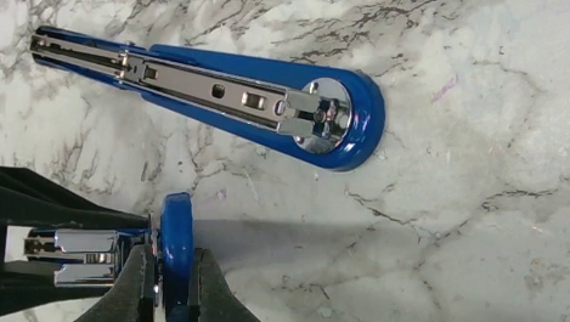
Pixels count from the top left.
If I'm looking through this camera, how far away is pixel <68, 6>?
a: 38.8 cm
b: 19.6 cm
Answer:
a
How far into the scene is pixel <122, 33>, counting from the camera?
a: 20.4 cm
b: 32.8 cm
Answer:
b
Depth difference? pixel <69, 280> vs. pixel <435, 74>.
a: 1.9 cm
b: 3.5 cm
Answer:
b
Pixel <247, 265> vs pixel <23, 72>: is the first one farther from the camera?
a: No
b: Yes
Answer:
a
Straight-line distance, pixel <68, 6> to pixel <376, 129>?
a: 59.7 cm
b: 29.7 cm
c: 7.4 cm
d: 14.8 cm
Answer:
b
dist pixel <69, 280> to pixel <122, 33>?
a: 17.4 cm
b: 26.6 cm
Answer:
a
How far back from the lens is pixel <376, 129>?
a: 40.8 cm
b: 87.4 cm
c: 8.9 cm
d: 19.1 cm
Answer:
d
